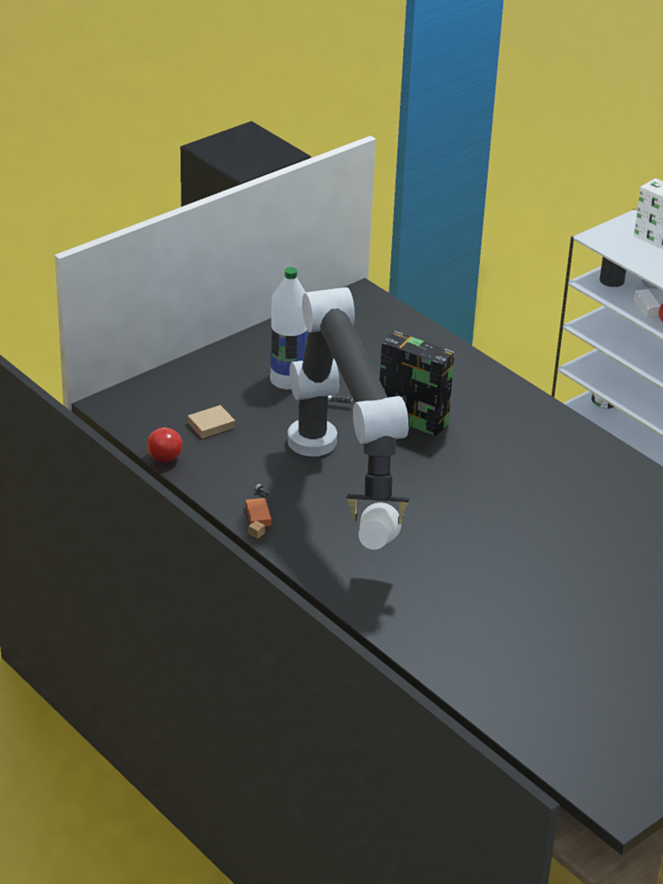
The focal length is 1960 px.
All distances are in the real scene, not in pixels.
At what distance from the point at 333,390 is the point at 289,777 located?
0.925 meters

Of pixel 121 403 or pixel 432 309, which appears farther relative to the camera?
pixel 432 309

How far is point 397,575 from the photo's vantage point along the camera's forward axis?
166.39 inches

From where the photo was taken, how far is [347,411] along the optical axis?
4.708 m

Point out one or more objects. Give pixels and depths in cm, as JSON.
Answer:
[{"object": "cup", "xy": [378, 526], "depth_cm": 408.5}]

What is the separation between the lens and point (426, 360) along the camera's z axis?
453.5 centimetres

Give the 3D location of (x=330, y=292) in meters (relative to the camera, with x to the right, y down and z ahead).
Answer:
(-0.003, -0.325, 4.263)

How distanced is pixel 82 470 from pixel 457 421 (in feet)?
3.141

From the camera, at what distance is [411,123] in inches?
216.91

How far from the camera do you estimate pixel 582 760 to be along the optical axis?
3.799 m

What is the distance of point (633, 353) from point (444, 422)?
97.4cm

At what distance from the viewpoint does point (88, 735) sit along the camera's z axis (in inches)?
186.99

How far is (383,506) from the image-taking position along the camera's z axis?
4.171 meters

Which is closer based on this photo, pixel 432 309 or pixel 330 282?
pixel 330 282

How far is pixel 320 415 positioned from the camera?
14.828 feet

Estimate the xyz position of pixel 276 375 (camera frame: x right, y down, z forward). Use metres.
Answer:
(-0.133, -0.162, 4.762)

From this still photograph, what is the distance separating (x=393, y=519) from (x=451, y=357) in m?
0.565

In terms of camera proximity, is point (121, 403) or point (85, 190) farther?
point (85, 190)
